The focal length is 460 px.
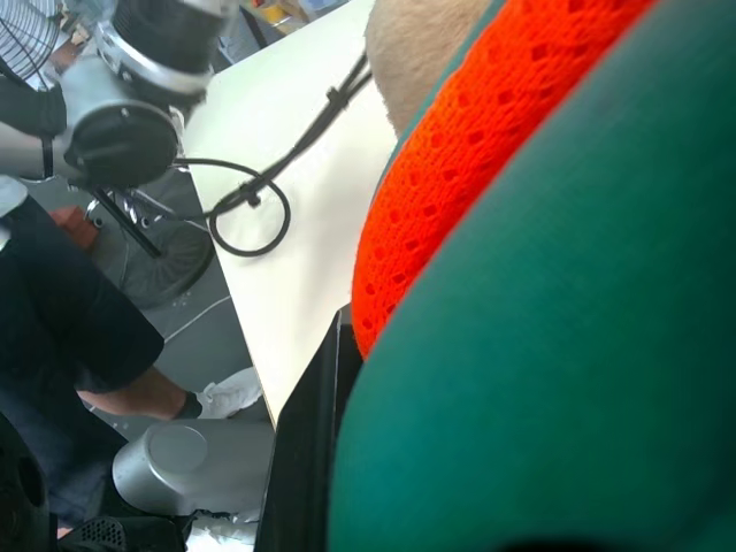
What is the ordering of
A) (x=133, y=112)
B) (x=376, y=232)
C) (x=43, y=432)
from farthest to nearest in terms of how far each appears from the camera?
1. (x=43, y=432)
2. (x=133, y=112)
3. (x=376, y=232)

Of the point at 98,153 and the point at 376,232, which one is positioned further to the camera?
the point at 98,153

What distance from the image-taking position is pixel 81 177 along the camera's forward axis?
272 mm

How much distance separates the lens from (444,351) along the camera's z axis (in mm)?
50

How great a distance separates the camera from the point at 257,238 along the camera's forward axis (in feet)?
1.30

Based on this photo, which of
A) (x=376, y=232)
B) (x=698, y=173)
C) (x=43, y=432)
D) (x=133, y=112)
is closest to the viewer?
(x=698, y=173)

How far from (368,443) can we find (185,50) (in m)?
0.27

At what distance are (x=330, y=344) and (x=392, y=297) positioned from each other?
19 millimetres

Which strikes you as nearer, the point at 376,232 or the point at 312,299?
the point at 376,232

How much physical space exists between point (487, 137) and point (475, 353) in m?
0.03

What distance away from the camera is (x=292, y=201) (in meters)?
0.41

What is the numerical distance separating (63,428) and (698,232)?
72.9 centimetres

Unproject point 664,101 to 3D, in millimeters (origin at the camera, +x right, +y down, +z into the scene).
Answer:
(30, -17, 44)

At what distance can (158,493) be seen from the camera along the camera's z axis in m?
0.39

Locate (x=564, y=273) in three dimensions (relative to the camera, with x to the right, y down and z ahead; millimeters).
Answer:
(20, 0, 46)

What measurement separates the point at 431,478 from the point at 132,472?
1.415ft

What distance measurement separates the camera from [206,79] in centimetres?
27.5

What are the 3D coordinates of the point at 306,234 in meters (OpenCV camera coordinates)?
(-0.046, -0.035, 0.378)

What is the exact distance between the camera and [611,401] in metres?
0.05

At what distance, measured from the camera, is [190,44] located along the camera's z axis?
9.84 inches

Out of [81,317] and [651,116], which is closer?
[651,116]

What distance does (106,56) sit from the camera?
25.0 centimetres
